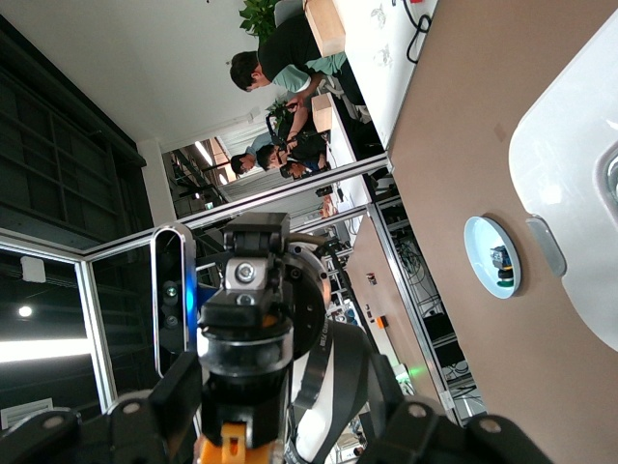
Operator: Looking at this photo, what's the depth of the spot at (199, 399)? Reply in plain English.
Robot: In this image, the depth of the spot at (199, 399) is roughly 0.155 m.
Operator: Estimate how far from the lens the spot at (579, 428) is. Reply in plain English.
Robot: From where the picture was taken, the spot at (579, 428) is about 0.696 m away.
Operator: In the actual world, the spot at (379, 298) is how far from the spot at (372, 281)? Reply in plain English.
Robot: The real-world distance between the spot at (379, 298) and the spot at (372, 281) is approximately 0.131 m.
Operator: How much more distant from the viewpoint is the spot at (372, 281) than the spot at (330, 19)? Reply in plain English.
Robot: The front-to-back separation from the spot at (330, 19) back to the spot at (372, 281) is 1.340 m.
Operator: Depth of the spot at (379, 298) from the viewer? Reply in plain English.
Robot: The camera is separated from the spot at (379, 298) by 2.676 m.
